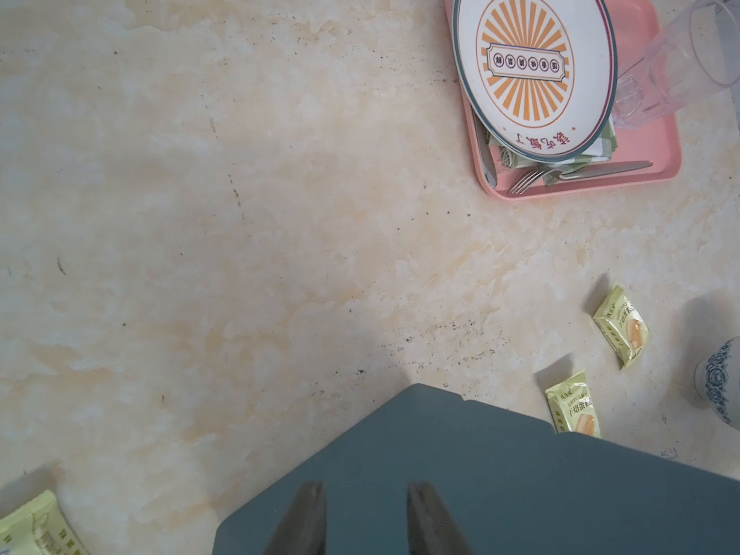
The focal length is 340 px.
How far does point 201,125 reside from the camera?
10.24 inches

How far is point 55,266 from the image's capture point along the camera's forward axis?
217 millimetres

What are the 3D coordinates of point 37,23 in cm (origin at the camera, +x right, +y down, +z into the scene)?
(-22.8, -16.2, 23.1)

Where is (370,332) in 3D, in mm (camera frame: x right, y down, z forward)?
(0, 46, 289)

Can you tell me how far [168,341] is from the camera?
23.5 centimetres

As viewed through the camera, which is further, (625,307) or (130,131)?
(625,307)

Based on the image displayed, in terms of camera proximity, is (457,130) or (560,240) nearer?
(457,130)

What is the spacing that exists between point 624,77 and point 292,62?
360 millimetres

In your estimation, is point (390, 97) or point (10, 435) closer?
point (10, 435)

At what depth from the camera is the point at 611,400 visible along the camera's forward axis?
0.380 m

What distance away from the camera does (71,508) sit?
0.204 meters

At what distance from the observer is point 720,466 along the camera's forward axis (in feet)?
1.430

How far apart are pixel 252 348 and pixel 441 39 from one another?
0.326 metres

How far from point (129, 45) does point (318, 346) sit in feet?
0.827

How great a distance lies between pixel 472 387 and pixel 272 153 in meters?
0.264

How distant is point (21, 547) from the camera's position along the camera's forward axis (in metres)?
0.182

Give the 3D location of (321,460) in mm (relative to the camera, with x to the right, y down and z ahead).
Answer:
(-36, 127, 241)

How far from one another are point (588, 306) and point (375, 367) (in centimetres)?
25.6

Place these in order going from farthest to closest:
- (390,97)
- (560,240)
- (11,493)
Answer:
(560,240) > (390,97) > (11,493)

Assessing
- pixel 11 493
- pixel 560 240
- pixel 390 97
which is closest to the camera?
pixel 11 493

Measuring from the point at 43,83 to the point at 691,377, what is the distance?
69.8 cm

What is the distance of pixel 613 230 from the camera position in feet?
1.333

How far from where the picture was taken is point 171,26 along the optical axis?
261 mm
